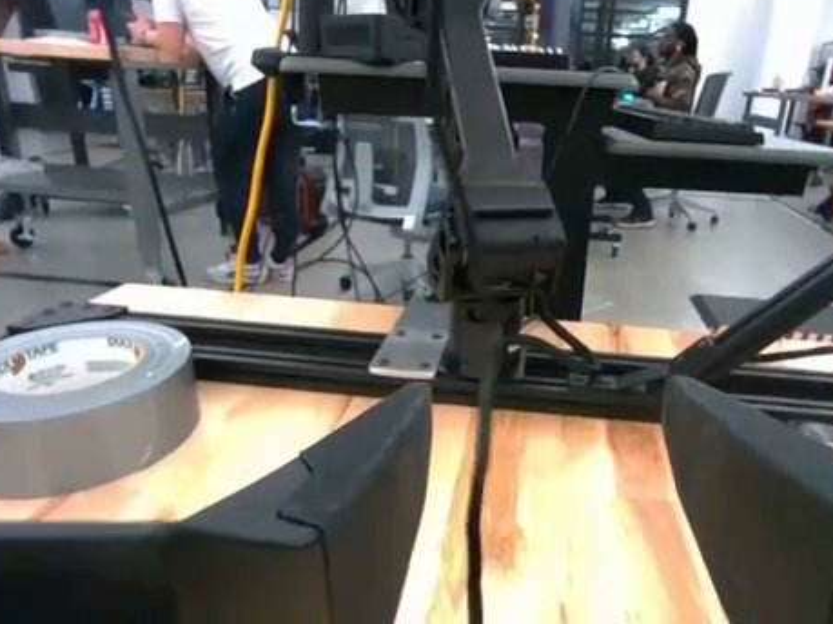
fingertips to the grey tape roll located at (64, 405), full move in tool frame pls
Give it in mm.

253 mm to the left / 108 mm down / 186 mm forward.

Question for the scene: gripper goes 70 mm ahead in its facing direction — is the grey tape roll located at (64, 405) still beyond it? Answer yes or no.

Yes.

